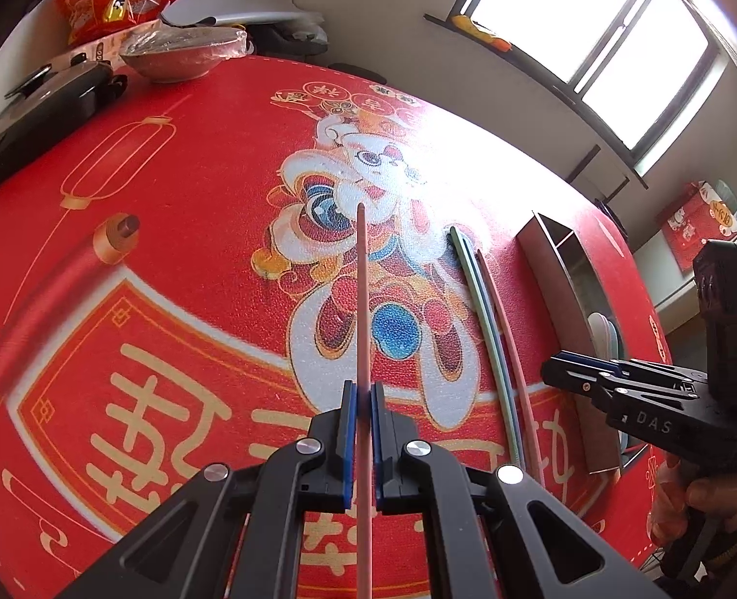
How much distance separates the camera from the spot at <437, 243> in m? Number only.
0.249
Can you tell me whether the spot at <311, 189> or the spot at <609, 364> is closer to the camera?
spot at <609, 364>
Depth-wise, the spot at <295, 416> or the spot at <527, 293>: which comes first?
spot at <295, 416>
